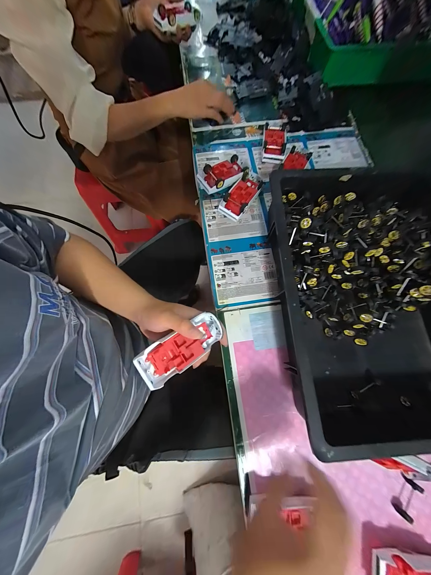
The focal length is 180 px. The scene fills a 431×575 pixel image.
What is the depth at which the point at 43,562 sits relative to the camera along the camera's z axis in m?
0.707

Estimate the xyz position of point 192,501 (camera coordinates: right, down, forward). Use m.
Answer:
(-0.101, 0.956, 0.809)

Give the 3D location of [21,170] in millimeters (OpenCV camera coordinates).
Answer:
(-1470, -888, 1371)

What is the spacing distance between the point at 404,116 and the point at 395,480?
1.037 metres

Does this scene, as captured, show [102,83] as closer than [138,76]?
Yes

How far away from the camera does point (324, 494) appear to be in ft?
0.603

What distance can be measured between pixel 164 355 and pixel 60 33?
591mm

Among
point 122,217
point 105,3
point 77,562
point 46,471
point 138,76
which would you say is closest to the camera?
point 46,471

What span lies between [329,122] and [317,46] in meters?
0.221

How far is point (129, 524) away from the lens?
0.822 meters

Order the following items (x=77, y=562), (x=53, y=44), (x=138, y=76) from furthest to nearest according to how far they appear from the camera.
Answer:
(x=77, y=562) → (x=138, y=76) → (x=53, y=44)

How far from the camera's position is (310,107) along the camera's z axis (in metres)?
0.493

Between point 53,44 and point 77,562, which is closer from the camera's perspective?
point 53,44

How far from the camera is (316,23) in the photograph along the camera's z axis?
18.82 inches

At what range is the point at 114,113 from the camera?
420mm

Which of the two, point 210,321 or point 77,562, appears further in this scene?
point 77,562

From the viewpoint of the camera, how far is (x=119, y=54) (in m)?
0.463

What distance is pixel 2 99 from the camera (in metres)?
1.355

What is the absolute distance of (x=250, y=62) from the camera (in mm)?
538

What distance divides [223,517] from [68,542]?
0.670 metres

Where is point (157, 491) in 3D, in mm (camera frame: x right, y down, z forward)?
(-273, 963, 857)

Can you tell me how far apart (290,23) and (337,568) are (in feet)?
3.612

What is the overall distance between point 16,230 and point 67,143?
529 mm
